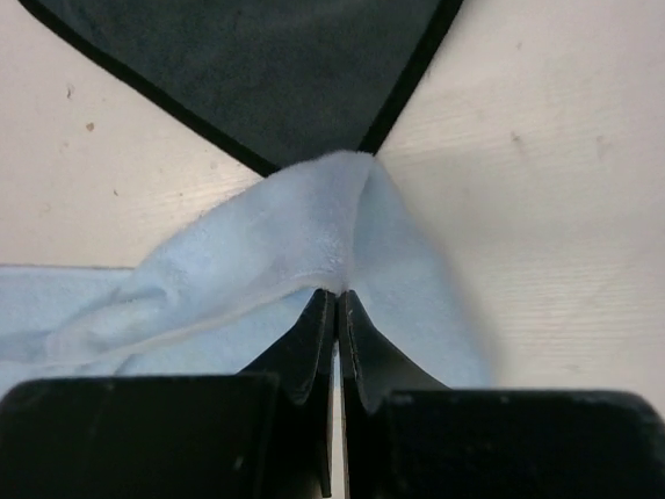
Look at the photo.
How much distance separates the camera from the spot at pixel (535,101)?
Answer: Depth: 9.7 inches.
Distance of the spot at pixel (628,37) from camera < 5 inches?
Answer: nope
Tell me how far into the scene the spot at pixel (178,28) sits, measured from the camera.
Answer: It's 11.1 inches away.
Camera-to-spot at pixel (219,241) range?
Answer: The spot at pixel (219,241) sits about 11.5 inches away.
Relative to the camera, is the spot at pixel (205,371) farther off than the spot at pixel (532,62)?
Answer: yep
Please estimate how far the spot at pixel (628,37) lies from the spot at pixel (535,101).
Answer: That's roughly 2.1 inches.
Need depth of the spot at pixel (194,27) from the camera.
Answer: 11.0 inches from the camera.
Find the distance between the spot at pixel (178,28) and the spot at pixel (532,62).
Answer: About 8.3 inches apart.
